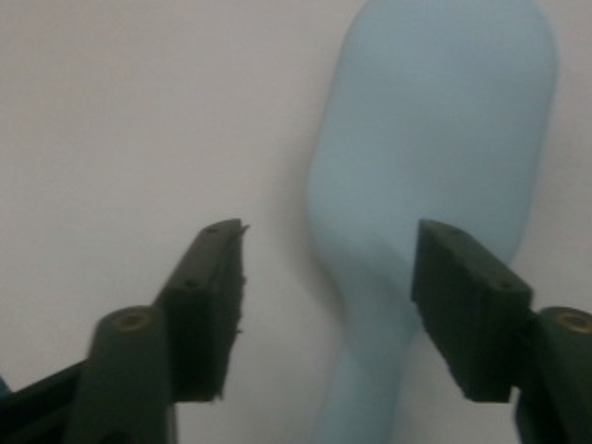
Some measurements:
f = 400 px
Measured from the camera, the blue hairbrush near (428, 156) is 0.16 meters away.
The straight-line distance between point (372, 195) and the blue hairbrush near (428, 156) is 0.03 meters.
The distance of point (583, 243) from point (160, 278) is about 0.17 meters.
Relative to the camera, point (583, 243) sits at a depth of 0.16 meters.
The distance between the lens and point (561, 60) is 0.18 meters.
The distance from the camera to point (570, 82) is 0.17 meters.
